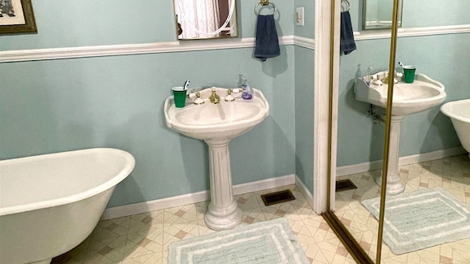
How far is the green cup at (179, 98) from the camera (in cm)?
202.7
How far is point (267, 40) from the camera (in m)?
2.139
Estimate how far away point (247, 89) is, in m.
2.137
